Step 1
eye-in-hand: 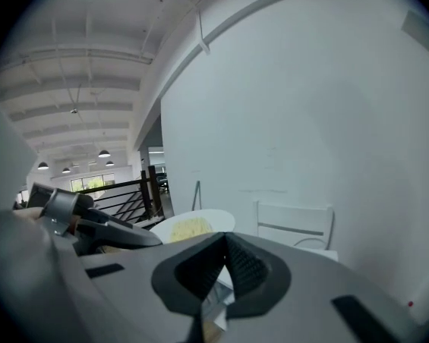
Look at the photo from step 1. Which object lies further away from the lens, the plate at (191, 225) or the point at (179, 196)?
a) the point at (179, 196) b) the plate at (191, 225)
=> a)
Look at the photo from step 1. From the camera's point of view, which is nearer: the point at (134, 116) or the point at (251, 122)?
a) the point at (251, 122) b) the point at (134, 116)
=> a)
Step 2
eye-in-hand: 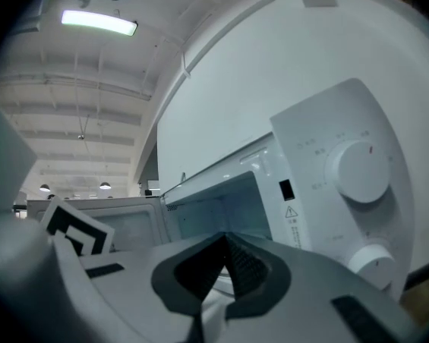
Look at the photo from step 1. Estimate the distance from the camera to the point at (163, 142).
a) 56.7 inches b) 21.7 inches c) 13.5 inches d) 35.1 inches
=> a)
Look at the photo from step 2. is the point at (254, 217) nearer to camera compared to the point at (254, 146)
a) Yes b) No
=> b)
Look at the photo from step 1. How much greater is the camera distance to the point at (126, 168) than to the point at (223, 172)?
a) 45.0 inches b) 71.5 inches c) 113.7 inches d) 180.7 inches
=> d)
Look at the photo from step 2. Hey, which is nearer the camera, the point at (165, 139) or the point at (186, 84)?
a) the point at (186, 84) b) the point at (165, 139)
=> a)
